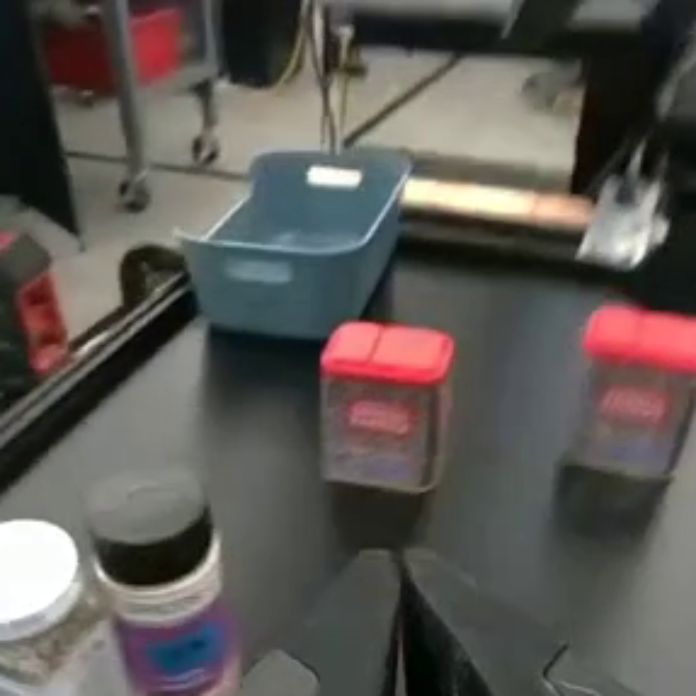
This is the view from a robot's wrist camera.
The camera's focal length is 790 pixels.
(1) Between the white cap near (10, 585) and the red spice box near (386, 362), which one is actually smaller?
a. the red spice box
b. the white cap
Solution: b.
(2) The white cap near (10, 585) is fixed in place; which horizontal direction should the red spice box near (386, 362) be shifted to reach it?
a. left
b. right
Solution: a.
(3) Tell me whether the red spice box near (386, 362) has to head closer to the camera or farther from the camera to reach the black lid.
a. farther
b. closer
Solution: b.
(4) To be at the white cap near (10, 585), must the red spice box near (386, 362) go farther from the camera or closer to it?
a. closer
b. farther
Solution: a.
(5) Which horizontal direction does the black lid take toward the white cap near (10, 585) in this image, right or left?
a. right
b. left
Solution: b.
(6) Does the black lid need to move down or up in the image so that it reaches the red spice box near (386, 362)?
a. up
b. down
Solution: a.
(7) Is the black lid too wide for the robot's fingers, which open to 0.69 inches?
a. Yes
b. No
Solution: a.
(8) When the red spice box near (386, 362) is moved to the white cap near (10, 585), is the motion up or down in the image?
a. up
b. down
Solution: b.
